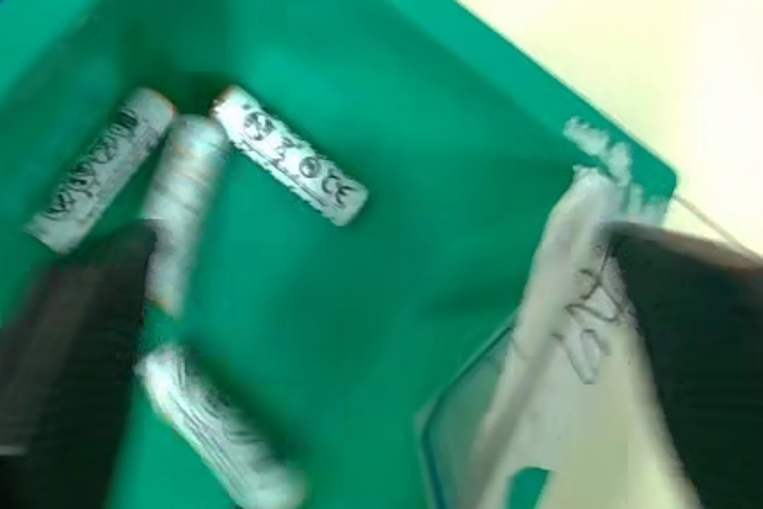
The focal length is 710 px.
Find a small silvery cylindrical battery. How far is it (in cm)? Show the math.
Position in the image: (264, 139)
Endpoints: (217, 100), (356, 211)
Size in pixels = √((356 - 217)² + (211 - 100)²) = 178 px
Physical size ≈ 4.9 cm
Depth = focal length × physical size / size in pixels = 710 × 4.9 / 178 = 19.5 cm
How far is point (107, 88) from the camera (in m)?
0.156
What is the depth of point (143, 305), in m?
0.086
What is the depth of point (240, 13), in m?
0.171
